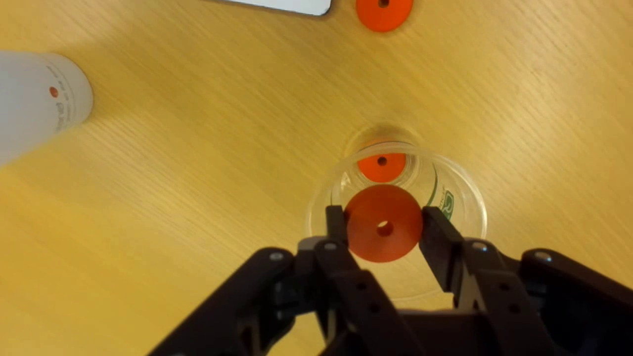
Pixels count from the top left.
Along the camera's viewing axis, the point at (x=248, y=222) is 32.9 cm out.
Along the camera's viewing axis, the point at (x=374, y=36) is 25.8 cm out.
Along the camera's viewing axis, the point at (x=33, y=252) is 37.3 cm out.
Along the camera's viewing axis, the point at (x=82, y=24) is 27.8 cm out.
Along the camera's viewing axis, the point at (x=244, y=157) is 30.6 cm out.
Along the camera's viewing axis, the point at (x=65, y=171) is 33.1 cm out.
